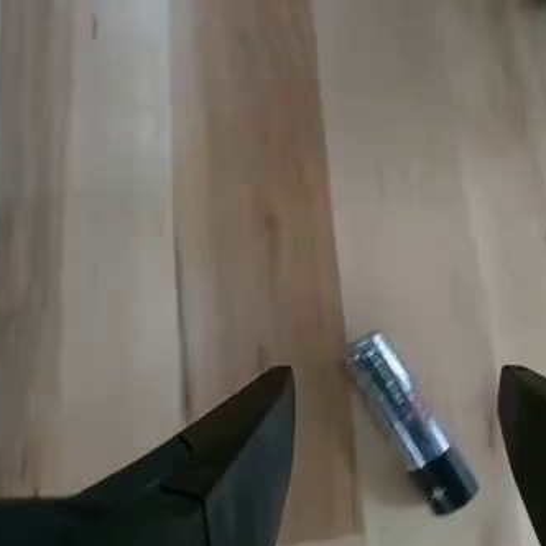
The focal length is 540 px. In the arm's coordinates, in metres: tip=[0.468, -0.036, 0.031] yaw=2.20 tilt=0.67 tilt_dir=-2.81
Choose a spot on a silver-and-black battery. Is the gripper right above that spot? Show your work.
Silver-and-black battery: at (436, 467)
Spot straight below the gripper: (359, 402)
Error right in the picture ≈ 0.018 m
Error up in the picture ≈ -0.017 m
Picture right, in the arm's axes = (cos(yaw), sin(yaw)) = (cos(2.20), sin(2.20)) = (-0.589, 0.808)
Picture up, in the arm's axes = (-sin(yaw), cos(yaw)) = (-0.808, -0.589)
Move = error right × picture right + error up × picture up = 0.018 × (-0.589, 0.808) + (-0.017) × (-0.808, -0.589) = (0.003, 0.025) m
New position = tip + move = (0.468, -0.036) + (0.003, 0.025) = (0.471, -0.011) m
Distance to move = √(0.003² + 0.025²) = 0.025 m
Lined up (within 0.02 m)? 0.025 ≥ 0.02, so no
